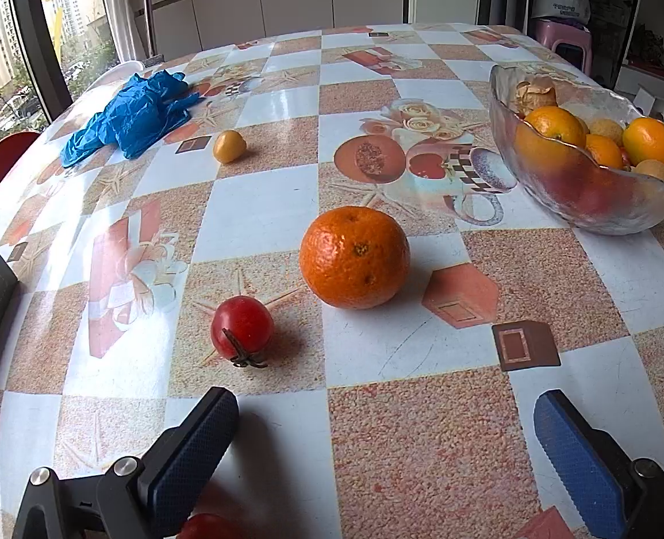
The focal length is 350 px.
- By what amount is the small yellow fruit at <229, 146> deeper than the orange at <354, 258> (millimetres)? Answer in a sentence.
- The extra depth of the small yellow fruit at <229, 146> over the orange at <354, 258> is 89 millimeters.
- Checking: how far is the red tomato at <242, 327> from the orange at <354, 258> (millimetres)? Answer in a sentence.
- In the real scene, the red tomato at <242, 327> and the orange at <354, 258> are separated by 43 millimeters, point to point.
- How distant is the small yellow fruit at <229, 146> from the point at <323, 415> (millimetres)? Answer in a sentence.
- The point at <323, 415> and the small yellow fruit at <229, 146> are 164 millimeters apart.
